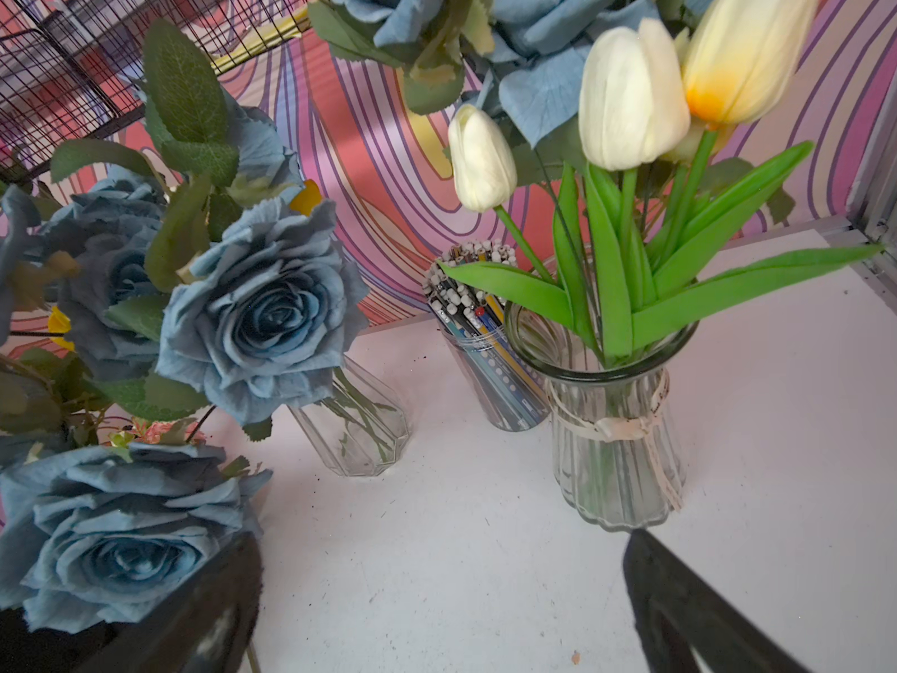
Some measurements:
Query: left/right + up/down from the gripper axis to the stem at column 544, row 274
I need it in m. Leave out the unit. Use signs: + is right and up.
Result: (0.055, 0.020)
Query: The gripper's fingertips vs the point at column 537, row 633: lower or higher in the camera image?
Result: higher
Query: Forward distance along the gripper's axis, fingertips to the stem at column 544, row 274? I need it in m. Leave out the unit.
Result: 0.148
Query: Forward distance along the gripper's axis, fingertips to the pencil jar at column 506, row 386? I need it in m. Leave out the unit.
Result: 0.250
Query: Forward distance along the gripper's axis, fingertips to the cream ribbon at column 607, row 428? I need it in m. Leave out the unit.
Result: 0.116
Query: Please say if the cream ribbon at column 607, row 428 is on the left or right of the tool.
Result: right
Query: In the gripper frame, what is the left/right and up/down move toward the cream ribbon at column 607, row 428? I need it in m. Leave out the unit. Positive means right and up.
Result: (0.095, -0.059)
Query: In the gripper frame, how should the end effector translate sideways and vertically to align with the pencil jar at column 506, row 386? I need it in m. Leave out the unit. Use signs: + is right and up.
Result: (0.058, -0.120)
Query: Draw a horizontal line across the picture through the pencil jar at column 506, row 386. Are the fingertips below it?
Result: yes
